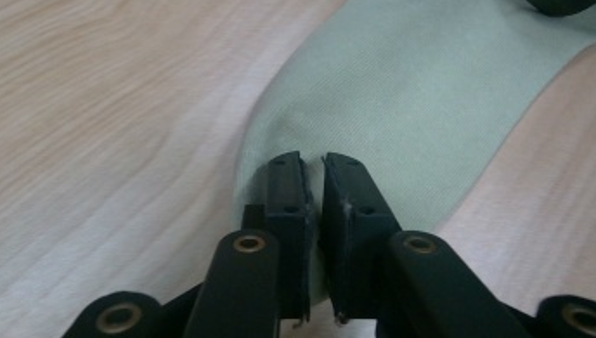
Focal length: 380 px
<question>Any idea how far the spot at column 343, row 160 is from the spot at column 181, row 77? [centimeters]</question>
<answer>My estimate is 6.5 centimeters.</answer>
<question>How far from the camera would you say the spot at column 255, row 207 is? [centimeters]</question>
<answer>8.8 centimeters from the camera.</answer>
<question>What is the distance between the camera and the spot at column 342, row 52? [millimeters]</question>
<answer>Around 117 millimeters.</answer>
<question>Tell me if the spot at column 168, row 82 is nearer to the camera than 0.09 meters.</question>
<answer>No.</answer>
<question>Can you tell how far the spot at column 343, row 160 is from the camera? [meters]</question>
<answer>It's 0.096 meters away.</answer>
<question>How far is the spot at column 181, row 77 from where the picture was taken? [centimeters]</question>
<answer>Approximately 12.5 centimeters.</answer>
